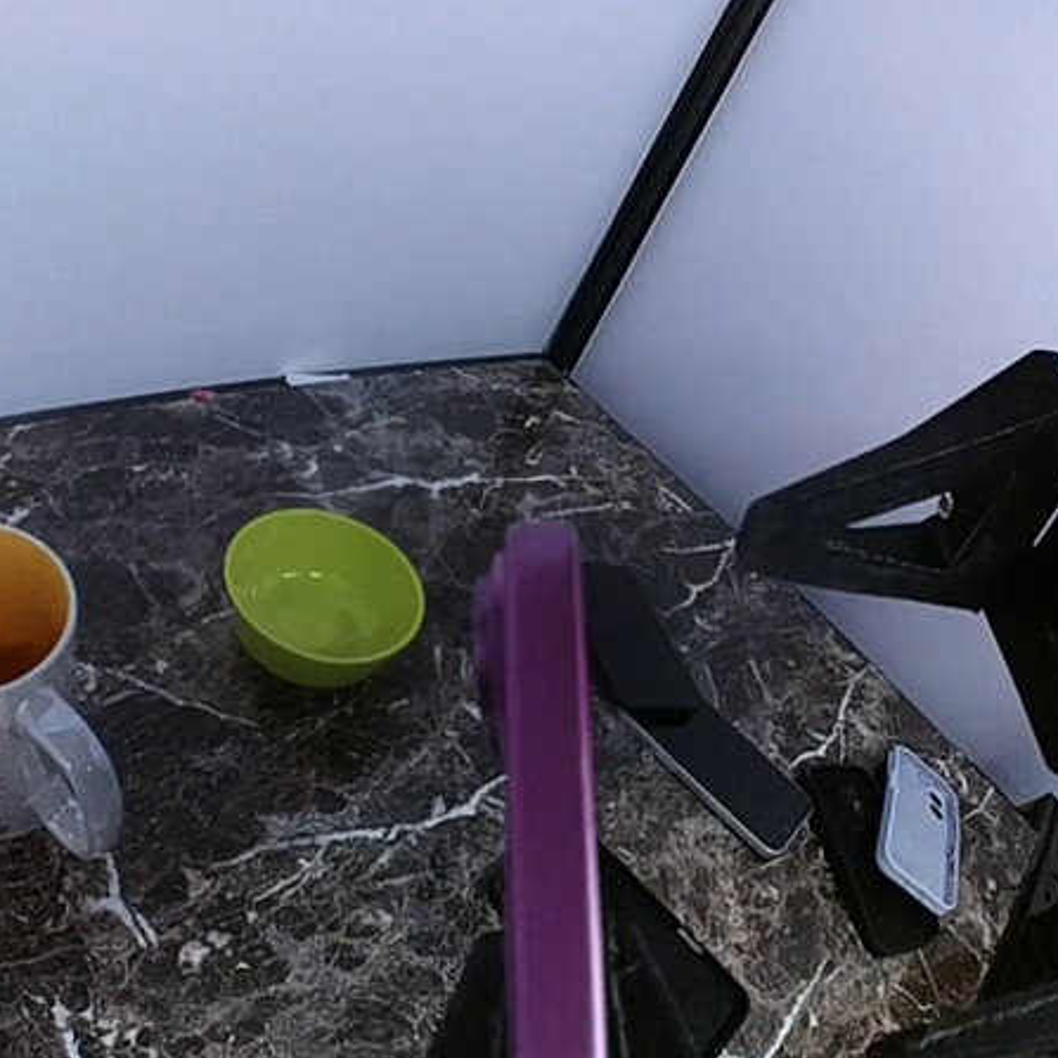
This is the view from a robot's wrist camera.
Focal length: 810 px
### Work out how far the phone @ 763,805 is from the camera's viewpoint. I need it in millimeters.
It's about 500 mm away.

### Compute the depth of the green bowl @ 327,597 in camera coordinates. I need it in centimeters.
Roughly 47.3 cm.

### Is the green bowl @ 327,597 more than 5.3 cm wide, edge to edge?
Yes

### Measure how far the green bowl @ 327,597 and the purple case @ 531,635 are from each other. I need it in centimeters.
roughly 41.8 cm

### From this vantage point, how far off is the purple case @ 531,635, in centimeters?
About 7.5 cm.

